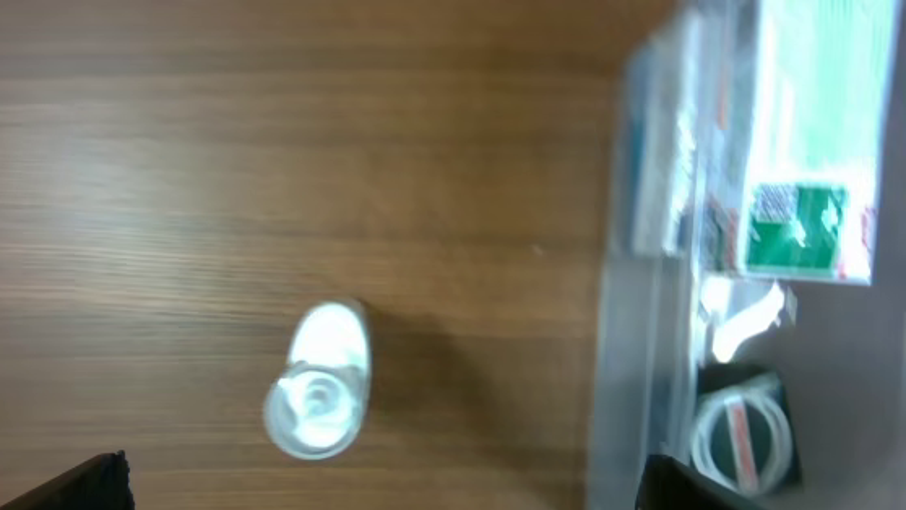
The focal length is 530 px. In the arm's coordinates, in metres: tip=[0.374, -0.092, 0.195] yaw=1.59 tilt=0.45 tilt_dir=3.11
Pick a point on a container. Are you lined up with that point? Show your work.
Container: pixel (629, 343)
Going straight down, the gripper lands at: (376, 350)
Offset right in the picture ≈ 0.147 m
Offset up in the picture ≈ 0.006 m
Picture right, in the arm's axes = (cos(yaw), sin(yaw)) = (cos(1.59), sin(1.59)) = (-0.019, 1.000)
Picture up, in the arm's axes = (-sin(yaw), cos(yaw)) = (-1.000, -0.019)
Move = offset right * picture right + offset up * picture up = 0.147 * (-0.019, 1.000) + 0.006 * (-1.000, -0.019) = (-0.009, 0.147) m
Goal = tip + move = (0.374, -0.092) + (-0.009, 0.147) = (0.365, 0.055) m
Length of the move = sqrt((-0.009)^2 + 0.147^2) = 0.147 m
Lined up (within 0.02 m)? 0.147 >= 0.02, so no
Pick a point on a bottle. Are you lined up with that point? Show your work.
Bottle: pixel (319, 385)
Going straight down, the gripper lands at: (376, 350)
Offset right in the picture ≈ -0.019 m
Offset up in the picture ≈ 0.004 m
Picture right, in the arm's axes = (cos(yaw), sin(yaw)) = (cos(1.59), sin(1.59)) = (-0.019, 1.000)
Picture up, in the arm's axes = (-sin(yaw), cos(yaw)) = (-1.000, -0.019)
Move = offset right * picture right + offset up * picture up = -0.019 * (-0.019, 1.000) + 0.004 * (-1.000, -0.019) = (-0.004, -0.019) m
Goal = tip + move = (0.374, -0.092) + (-0.004, -0.019) = (0.370, -0.111) m
Length of the move = sqrt((-0.004)^2 + (-0.019)^2) = 0.019 m
Lined up (within 0.02 m)? 0.019 < 0.02, so yes
